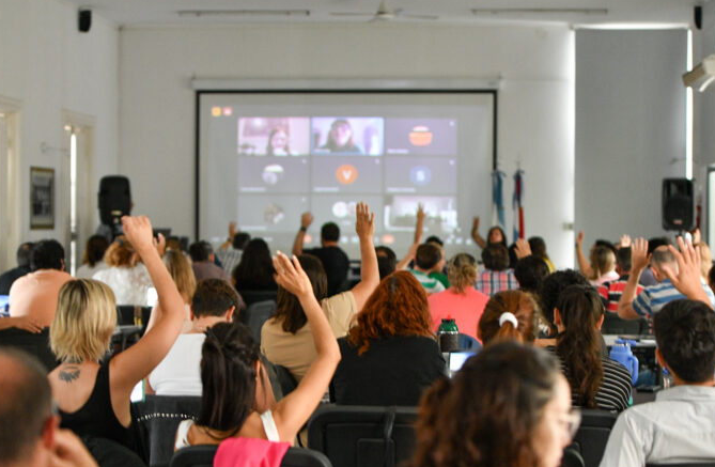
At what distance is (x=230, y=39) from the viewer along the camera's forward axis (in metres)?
14.3

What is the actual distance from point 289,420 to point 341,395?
1.27 metres

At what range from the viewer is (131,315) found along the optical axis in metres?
7.55

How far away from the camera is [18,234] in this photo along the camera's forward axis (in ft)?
35.9

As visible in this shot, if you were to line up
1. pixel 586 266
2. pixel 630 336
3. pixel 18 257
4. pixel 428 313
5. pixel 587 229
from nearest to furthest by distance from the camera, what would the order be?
pixel 428 313
pixel 630 336
pixel 18 257
pixel 586 266
pixel 587 229

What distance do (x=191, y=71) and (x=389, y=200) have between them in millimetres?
3596

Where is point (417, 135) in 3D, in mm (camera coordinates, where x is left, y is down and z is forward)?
(-892, -1466, 14014)

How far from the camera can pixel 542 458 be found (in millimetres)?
1418

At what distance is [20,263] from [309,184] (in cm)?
650

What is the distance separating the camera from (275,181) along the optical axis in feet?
46.2

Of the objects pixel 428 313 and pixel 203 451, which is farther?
pixel 428 313

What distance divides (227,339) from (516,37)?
40.6ft

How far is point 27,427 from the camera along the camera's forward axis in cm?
135

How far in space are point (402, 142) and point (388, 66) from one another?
45.5 inches

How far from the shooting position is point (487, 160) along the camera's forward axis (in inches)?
553

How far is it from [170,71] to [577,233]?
261 inches

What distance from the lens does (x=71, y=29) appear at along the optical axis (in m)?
12.4

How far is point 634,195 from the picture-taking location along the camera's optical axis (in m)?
13.9

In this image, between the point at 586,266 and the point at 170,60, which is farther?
the point at 170,60

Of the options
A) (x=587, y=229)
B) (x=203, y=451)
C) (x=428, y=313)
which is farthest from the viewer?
(x=587, y=229)

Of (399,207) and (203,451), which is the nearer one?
(203,451)

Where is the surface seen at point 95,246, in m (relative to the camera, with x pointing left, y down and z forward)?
(2.54, 0.12, 9.10)

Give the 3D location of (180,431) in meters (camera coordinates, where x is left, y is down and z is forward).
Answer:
(0.48, 0.53, 2.53)
